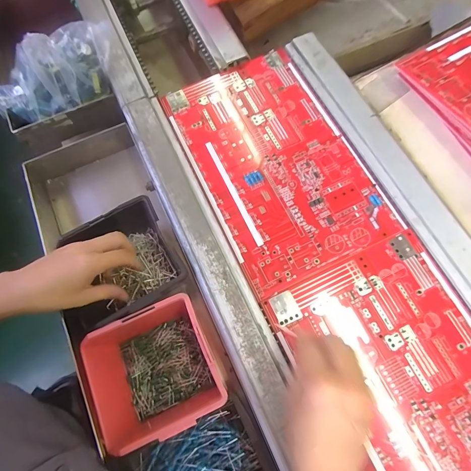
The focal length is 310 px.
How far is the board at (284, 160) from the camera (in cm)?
40.7
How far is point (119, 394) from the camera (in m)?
0.309
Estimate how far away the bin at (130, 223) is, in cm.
38.4
